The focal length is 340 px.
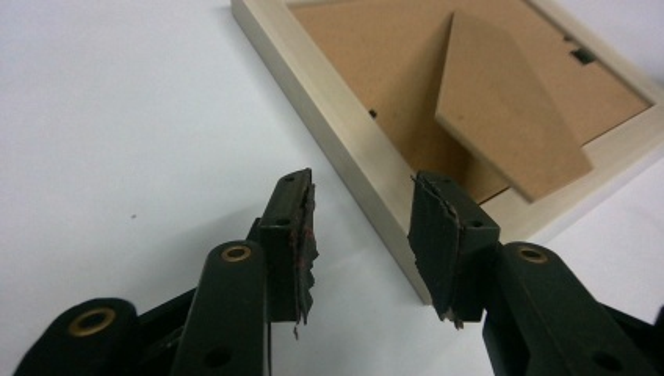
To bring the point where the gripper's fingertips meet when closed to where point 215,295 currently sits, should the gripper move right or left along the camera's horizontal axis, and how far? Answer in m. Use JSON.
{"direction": "left", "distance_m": 0.030}

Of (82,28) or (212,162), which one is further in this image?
(82,28)

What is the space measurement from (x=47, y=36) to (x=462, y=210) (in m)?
0.217

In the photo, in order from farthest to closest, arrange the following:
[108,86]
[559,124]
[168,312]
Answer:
[108,86] → [559,124] → [168,312]

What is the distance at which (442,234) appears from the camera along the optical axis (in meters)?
0.084

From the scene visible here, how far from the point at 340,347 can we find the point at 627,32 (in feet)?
1.304

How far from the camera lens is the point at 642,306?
6.47 inches

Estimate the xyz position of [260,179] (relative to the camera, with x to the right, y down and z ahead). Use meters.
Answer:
(-0.033, -0.004, 0.158)

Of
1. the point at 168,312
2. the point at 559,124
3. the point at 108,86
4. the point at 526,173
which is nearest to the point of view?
the point at 168,312

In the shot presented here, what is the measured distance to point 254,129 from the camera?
0.171 meters

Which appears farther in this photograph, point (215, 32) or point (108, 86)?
point (215, 32)

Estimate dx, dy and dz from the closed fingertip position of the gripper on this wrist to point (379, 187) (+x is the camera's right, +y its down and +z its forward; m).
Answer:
(0.011, -0.002, 0.036)

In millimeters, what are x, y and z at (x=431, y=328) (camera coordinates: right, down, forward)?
(40, 57, 138)

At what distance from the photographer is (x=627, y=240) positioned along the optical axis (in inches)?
7.27

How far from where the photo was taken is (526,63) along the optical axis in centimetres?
19.0

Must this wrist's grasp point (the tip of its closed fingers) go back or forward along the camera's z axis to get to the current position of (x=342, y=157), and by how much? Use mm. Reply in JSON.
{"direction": "forward", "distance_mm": 48}

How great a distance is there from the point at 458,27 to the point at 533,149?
125mm

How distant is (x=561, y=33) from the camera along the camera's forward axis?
0.258m

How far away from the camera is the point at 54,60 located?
0.167m

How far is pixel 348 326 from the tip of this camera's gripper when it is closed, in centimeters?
5.6

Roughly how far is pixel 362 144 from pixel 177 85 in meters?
0.101

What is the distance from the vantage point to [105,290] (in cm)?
12.1

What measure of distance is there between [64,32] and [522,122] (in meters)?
0.227

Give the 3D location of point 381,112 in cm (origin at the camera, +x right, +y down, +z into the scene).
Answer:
(2.6, -4.1, 18.1)

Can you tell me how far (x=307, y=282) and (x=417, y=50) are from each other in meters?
0.175

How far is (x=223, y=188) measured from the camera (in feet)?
0.496

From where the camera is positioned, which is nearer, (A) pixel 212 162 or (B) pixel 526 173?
(B) pixel 526 173
